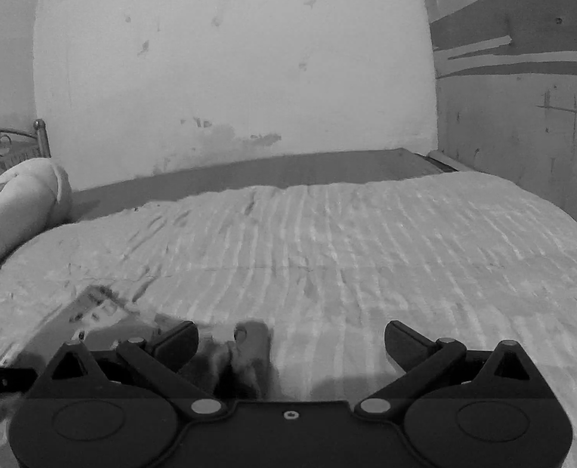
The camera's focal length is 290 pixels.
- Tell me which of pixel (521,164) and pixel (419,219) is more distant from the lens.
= pixel (521,164)
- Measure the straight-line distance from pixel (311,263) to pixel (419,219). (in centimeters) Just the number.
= 16.2
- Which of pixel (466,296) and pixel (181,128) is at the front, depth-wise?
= pixel (466,296)
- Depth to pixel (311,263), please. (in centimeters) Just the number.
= 29.5
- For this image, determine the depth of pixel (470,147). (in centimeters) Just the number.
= 84.3
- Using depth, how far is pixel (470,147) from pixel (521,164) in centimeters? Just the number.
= 32.3
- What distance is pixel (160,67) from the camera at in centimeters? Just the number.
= 118.6
